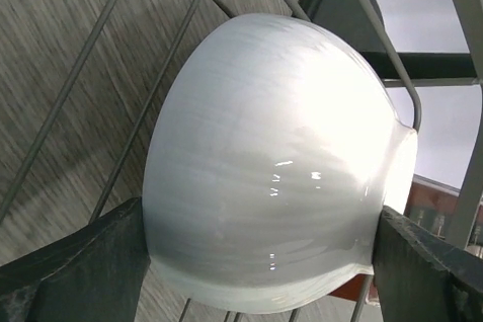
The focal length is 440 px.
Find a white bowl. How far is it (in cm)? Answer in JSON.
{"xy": [284, 149], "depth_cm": 12.0}
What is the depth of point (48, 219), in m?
0.164
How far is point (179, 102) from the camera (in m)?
0.123
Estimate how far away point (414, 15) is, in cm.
33.8
